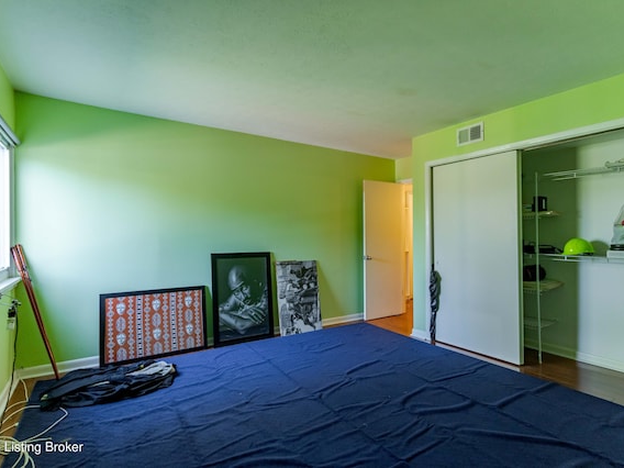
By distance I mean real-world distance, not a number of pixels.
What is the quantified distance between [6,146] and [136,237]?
122 cm

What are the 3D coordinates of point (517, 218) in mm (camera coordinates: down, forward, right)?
(-152, 3164, 1974)

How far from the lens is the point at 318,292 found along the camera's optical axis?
174 inches

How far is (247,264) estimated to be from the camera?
3945 mm

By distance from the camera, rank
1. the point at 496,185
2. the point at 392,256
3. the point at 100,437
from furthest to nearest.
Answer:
the point at 392,256, the point at 496,185, the point at 100,437

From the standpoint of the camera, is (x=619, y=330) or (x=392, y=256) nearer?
(x=619, y=330)

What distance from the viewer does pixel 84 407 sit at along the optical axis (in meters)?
2.19

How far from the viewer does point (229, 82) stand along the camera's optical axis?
2631mm

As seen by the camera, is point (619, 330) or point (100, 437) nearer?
point (100, 437)

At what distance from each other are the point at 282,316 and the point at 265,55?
291 cm

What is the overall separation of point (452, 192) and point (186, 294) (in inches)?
124

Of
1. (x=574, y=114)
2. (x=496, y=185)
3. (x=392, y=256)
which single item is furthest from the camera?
(x=392, y=256)

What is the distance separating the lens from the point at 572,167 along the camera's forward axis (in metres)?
3.37

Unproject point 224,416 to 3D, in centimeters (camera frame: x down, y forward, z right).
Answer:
(111, 201, -53)

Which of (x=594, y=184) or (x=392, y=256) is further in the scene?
(x=392, y=256)

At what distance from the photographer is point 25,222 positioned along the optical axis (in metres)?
2.85

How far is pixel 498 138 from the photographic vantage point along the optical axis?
3.29 m

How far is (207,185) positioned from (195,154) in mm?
354

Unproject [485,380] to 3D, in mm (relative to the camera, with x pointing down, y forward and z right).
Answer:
(1094, 2461, 1290)

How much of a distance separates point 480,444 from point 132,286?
10.4ft

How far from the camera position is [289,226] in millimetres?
4305

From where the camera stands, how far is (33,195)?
288 cm

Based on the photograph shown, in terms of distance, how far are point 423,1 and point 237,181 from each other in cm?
272
